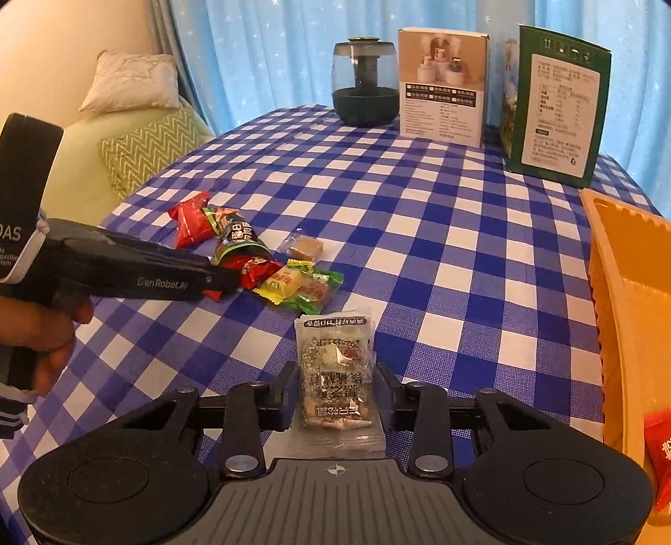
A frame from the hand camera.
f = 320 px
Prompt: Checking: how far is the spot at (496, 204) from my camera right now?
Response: 31.1 centimeters or so.

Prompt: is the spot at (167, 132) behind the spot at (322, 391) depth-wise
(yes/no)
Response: Yes.

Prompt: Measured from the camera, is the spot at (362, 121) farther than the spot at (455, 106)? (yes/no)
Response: Yes.

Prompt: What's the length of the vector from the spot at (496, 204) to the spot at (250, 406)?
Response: About 32.2 centimeters, straight-line.

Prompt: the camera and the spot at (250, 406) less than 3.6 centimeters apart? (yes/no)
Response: No.

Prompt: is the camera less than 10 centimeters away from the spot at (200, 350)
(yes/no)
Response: No.

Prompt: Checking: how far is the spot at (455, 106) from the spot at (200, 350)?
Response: approx 46.4 centimeters

